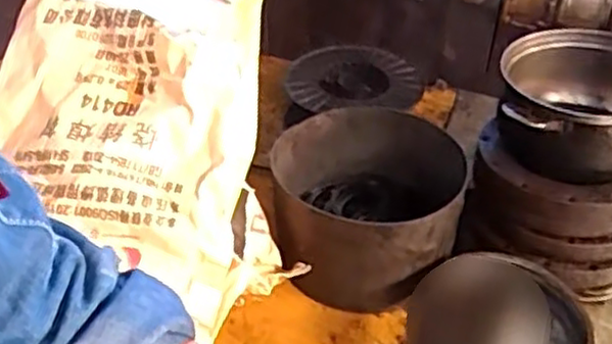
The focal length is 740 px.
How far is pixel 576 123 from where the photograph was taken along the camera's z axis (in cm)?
90.3

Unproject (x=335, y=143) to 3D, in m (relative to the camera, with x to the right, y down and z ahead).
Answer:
(0.044, -0.043, 1.111)

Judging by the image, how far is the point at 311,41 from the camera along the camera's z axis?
1.430 meters

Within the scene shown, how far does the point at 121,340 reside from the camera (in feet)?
1.087

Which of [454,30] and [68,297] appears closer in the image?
[68,297]

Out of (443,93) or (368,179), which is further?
(443,93)

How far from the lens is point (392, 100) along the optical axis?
4.061 ft

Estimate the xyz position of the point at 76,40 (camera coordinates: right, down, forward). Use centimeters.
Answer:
(-30.8, -17.6, 97.3)

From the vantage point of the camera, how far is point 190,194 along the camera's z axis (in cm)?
85.4

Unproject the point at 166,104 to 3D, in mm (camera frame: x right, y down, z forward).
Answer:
(-170, -82, 887)

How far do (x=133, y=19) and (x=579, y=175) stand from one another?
2.001ft

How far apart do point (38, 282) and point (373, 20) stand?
1156 millimetres

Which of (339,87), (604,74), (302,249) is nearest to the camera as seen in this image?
(302,249)

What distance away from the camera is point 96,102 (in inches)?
35.98

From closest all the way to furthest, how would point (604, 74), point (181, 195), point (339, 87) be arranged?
point (181, 195) < point (604, 74) < point (339, 87)

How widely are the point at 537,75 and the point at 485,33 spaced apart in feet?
0.861

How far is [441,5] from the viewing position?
134.9 centimetres

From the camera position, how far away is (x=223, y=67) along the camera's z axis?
90.4cm

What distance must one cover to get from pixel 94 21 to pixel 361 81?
47.6 cm

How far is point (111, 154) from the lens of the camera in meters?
0.860

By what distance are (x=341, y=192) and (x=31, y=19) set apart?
0.518m

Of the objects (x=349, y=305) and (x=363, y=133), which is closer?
(x=349, y=305)

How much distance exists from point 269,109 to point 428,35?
335 millimetres
